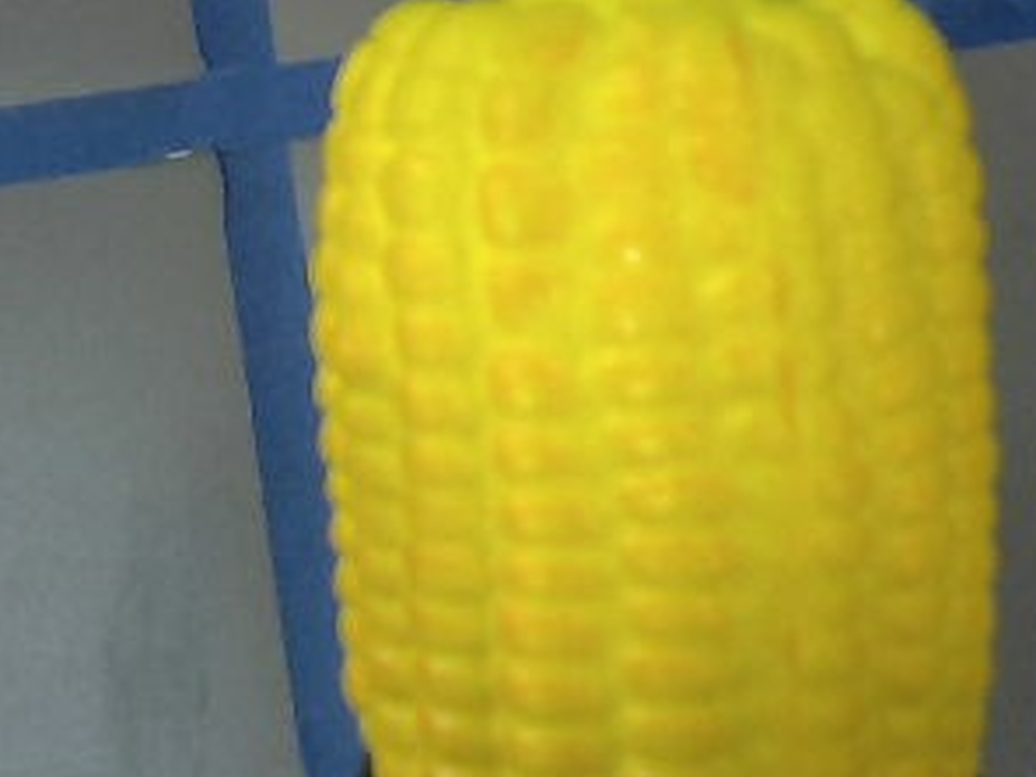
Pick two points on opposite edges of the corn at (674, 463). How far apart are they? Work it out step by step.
True size ≈ 4.9 cm
Endpoints: (335, 485), (992, 443)
Size in pixels = √((992 - 335)² + (485 - 443)²) = 658 px
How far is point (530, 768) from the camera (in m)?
0.114
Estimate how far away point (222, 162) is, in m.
0.209
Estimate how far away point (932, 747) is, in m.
0.117
